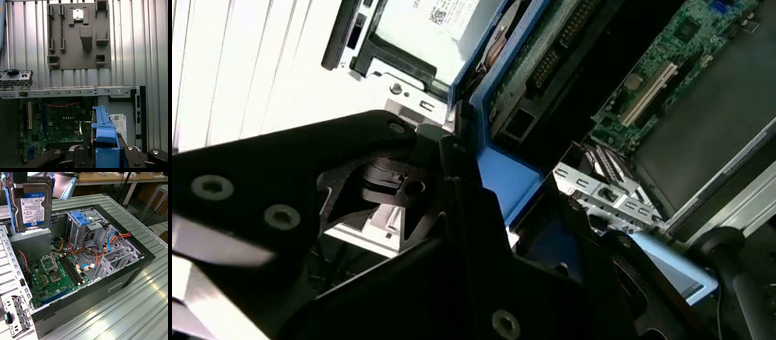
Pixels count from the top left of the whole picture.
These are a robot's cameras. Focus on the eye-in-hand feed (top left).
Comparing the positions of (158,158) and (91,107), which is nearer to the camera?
(158,158)

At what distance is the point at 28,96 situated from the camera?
0.30 m

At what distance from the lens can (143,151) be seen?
0.28m

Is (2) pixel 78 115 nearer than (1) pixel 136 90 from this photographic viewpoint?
No

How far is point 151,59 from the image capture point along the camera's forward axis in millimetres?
454

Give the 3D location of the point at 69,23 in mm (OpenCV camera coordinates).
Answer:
(-46, -196, 450)

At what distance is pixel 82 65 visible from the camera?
460 millimetres

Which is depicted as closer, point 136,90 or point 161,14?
point 136,90

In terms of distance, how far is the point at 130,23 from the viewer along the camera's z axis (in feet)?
1.50

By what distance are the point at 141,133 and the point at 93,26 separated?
354mm

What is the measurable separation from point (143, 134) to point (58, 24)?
40.7cm

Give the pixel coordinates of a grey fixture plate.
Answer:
[77, 35]

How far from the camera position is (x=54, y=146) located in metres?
0.45

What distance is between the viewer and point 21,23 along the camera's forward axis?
0.48 metres

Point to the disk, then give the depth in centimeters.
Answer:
(103,134), 11.8 centimeters

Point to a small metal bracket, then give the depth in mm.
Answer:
(12, 77), 343 mm

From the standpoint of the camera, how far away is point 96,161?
4.25 inches

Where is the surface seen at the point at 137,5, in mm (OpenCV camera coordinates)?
(181, -266, 457)

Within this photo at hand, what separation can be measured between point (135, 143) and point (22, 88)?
0.30 metres

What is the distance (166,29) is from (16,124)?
1.914ft
